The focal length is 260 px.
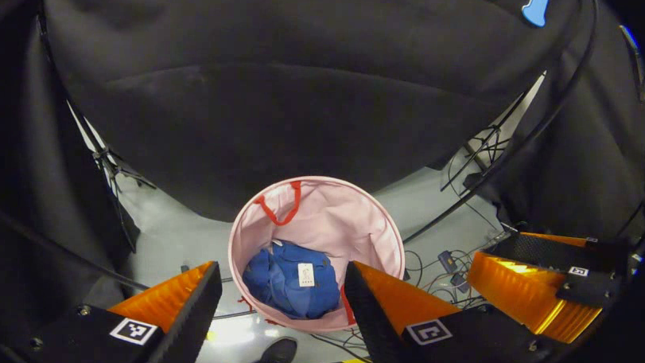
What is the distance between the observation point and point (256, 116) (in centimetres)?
55.0

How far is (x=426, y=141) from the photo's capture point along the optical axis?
78.4 centimetres

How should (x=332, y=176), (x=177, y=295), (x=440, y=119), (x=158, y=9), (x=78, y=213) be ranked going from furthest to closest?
(x=332, y=176) > (x=440, y=119) > (x=78, y=213) > (x=158, y=9) > (x=177, y=295)

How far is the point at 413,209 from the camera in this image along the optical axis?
1.147 meters

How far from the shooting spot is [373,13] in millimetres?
400

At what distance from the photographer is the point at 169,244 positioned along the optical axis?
0.827 m

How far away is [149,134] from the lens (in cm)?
49.8

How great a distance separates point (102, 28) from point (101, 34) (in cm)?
1.6

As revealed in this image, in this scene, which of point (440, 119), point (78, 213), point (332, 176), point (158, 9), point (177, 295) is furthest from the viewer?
point (332, 176)

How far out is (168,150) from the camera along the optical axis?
55.4 centimetres

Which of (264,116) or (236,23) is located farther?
(264,116)

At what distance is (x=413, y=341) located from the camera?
72 millimetres

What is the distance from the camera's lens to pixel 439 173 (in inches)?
51.00

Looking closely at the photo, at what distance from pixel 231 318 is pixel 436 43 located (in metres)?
1.096

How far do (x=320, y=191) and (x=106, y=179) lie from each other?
651 millimetres

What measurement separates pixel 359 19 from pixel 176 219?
0.982 meters

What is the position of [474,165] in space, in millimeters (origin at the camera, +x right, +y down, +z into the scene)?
(942, -97, 1367)

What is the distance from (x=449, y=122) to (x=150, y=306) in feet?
2.756

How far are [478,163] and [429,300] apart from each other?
1518 millimetres

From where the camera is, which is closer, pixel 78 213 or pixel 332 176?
pixel 78 213

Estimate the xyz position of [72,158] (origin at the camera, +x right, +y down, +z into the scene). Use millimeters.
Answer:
(-603, -53, 393)

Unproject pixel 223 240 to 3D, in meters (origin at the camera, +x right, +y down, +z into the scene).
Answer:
(-0.369, 0.260, 0.896)

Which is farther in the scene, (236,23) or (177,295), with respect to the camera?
(236,23)
